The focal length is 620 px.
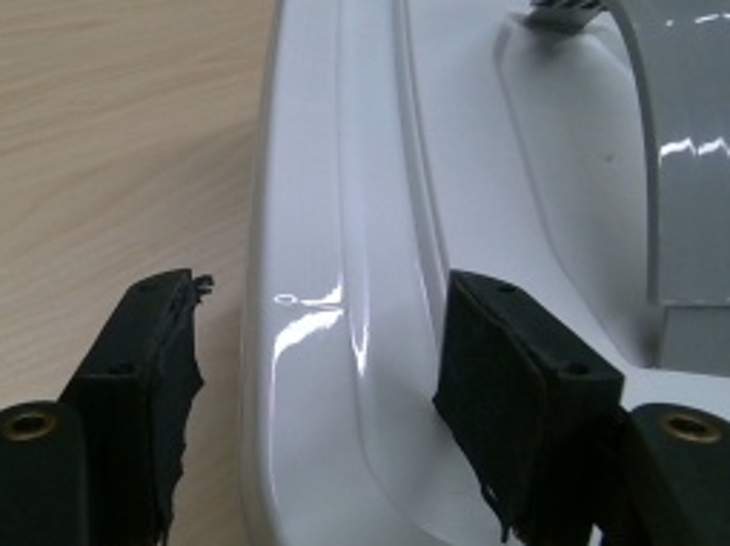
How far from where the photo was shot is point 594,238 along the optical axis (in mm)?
150

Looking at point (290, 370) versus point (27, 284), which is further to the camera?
point (27, 284)

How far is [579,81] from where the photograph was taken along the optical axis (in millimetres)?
197

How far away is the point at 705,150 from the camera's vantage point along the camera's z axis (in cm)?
11.1

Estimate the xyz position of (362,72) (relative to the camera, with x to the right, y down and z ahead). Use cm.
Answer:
(-0.2, -5.6, 17.8)

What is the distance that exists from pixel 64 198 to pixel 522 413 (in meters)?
0.259

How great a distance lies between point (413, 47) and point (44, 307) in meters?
0.175

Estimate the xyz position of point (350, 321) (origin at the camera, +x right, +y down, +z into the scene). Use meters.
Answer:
(-0.003, 0.008, 0.106)

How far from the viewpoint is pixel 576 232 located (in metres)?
0.150

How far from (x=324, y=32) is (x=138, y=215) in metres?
0.150

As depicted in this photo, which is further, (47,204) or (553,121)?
(47,204)

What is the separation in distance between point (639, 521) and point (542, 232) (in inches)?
3.37

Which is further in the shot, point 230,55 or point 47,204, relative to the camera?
point 230,55

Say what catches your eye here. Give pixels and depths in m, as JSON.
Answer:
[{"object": "lid", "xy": [465, 132], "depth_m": 0.170}]

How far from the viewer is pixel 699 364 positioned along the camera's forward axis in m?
0.120

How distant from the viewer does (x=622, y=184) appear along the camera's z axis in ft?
0.561

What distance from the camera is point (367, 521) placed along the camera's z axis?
0.085m

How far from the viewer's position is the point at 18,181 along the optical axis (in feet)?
0.897
